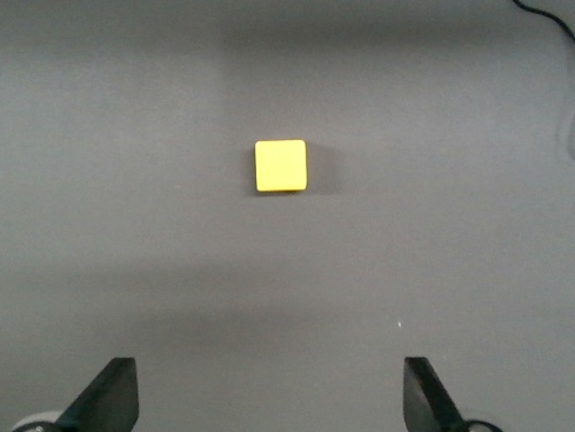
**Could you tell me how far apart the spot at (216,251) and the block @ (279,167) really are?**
Somewhere around 13.2 cm.

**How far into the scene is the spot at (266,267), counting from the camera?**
Maybe 52.2 cm.

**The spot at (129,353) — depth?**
That's 54.6 cm.

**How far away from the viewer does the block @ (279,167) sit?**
Somewhere near 45.7 cm.

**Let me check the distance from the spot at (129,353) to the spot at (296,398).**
I'd say 20.7 cm.

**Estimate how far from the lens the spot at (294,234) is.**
It's 51.5 cm away.

